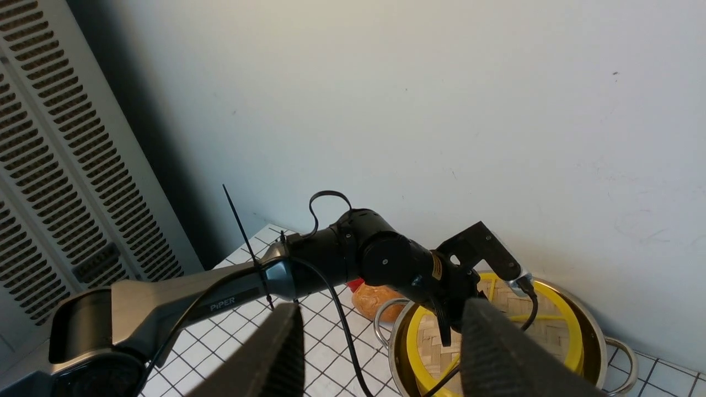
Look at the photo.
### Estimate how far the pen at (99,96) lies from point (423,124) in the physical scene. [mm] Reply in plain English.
I can't see the pen here.

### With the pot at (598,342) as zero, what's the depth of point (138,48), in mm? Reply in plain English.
The depth gap between the pot at (598,342) and the farther point (138,48) is 417 mm.

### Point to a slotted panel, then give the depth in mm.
(55,165), 921 mm

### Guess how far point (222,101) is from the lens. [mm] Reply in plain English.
Point (222,101) is at a depth of 901 mm.

